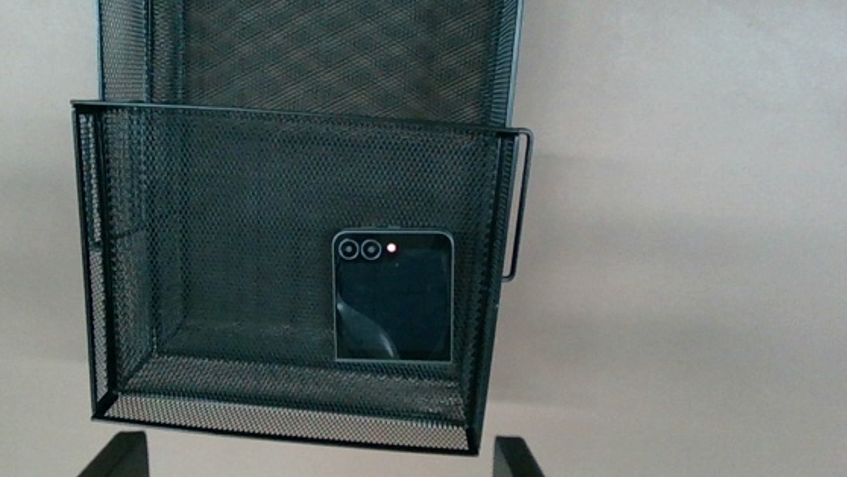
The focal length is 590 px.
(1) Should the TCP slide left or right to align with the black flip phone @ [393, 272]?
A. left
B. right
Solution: B
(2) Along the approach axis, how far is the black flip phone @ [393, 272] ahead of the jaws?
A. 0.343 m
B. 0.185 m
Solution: B
